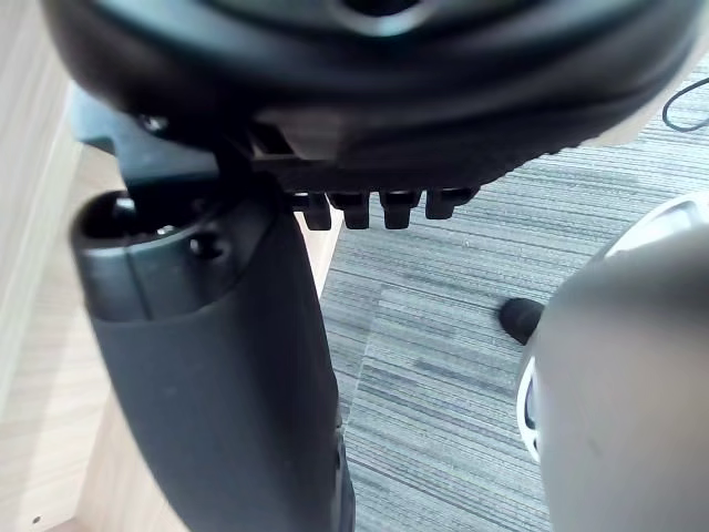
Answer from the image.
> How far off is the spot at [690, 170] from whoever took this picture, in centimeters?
50.4 centimetres.
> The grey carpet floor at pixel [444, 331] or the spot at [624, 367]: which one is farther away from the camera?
The grey carpet floor at pixel [444, 331].
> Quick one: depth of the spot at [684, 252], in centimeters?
7.8 centimetres.
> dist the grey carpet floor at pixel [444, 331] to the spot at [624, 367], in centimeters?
49.6 centimetres.
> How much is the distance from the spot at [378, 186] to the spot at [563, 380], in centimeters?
8.6 centimetres.
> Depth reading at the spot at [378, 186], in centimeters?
7.6 centimetres.
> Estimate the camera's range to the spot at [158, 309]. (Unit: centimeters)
4.6 centimetres.
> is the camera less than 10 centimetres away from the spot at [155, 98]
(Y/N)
Y.
